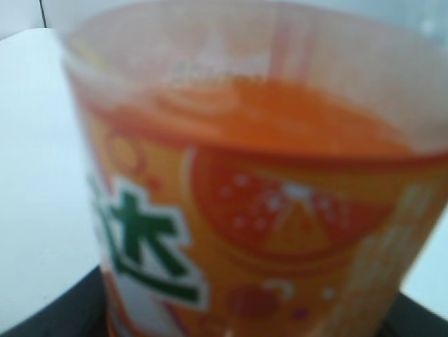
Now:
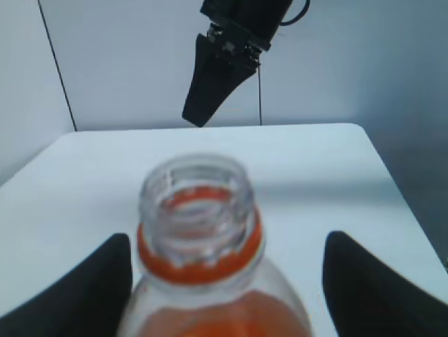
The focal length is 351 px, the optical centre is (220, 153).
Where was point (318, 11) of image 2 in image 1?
out of view
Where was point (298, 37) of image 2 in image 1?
out of view
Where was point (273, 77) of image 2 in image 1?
out of view
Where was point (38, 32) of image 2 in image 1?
out of view
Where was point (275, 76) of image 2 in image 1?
out of view
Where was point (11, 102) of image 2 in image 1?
out of view
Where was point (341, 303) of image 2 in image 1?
on the gripper
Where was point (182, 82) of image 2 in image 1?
out of view
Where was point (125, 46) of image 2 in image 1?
out of view
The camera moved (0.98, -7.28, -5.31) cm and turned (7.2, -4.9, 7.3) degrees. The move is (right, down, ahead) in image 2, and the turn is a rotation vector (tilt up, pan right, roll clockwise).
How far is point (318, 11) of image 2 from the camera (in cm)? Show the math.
Same point in image 1: out of view, so can't triangulate
Estimated depth: about 61.6 cm
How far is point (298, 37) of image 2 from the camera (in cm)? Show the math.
Same point in image 1: out of view, so can't triangulate
Estimated depth: about 64.0 cm
